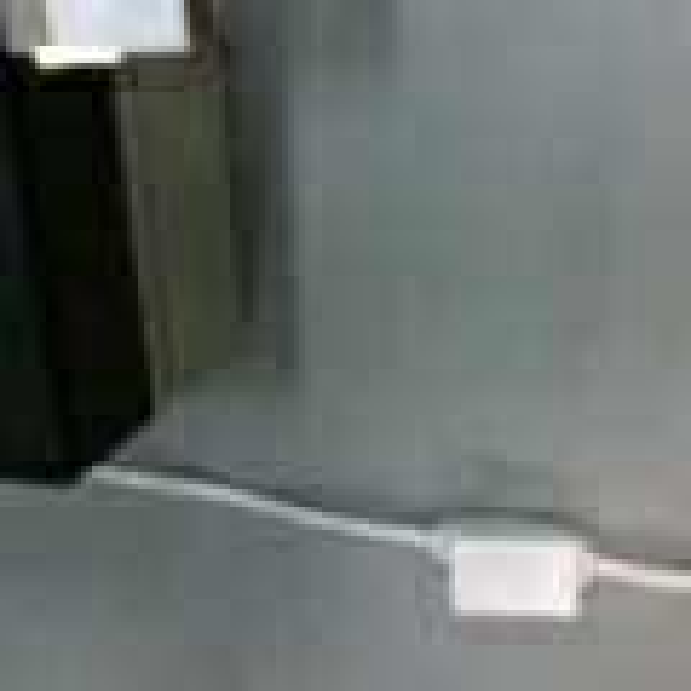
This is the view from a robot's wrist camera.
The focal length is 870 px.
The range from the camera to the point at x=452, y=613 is 0.351 metres.
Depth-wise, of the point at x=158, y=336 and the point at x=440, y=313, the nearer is the point at x=158, y=336.
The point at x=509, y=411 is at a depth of 0.316 metres.
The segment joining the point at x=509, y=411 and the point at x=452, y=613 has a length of 0.091 metres.
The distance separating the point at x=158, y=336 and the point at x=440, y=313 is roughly 0.101 metres.
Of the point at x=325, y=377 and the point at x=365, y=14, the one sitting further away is the point at x=325, y=377.
